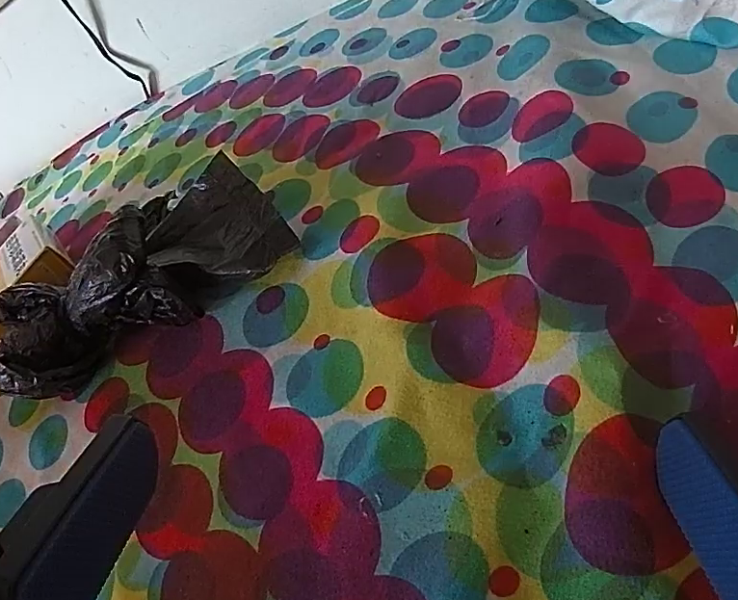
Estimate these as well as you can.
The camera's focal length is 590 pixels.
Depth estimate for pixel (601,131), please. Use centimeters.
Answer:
17.2 cm
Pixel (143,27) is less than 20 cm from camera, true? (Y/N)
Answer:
N
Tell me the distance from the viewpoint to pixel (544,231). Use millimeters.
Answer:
159 mm
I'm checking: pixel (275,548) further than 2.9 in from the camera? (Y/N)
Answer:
Y
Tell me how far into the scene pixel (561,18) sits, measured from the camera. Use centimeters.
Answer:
21.6 cm
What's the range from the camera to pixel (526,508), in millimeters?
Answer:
119 mm
